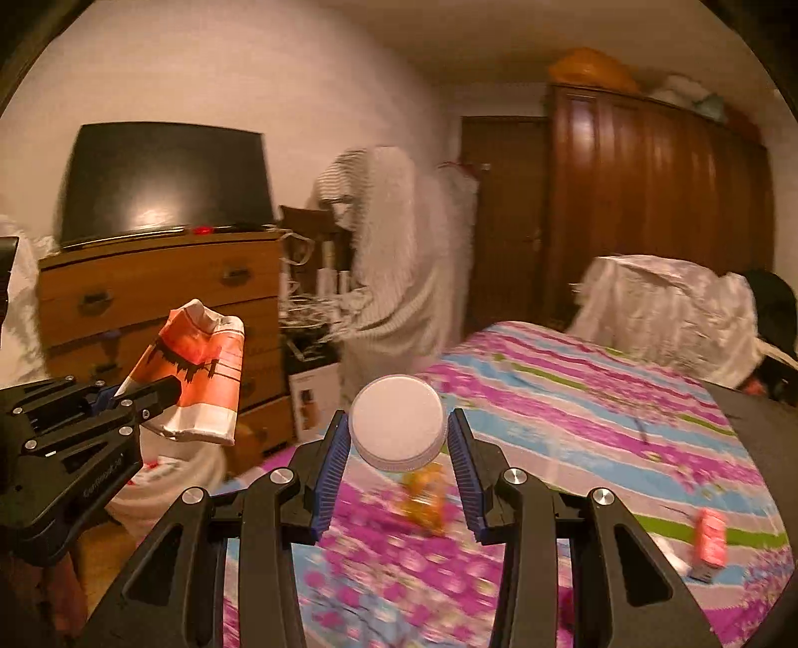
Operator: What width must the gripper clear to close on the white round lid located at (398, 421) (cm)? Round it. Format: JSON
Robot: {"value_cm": 4}
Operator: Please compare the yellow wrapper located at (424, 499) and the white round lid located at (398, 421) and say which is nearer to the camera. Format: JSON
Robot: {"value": "white round lid"}
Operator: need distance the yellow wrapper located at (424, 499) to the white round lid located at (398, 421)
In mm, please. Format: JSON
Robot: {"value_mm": 237}
